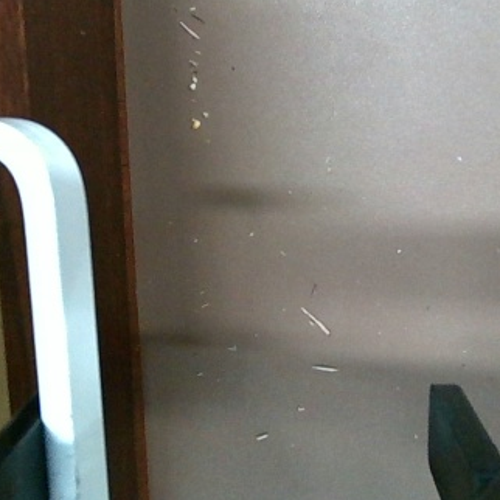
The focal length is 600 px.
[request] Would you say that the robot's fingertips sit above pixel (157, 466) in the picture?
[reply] Yes.
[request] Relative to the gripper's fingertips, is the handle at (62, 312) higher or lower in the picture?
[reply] The handle at (62, 312) is higher in the picture.
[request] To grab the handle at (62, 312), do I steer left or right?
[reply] It's left for the handle at (62, 312).
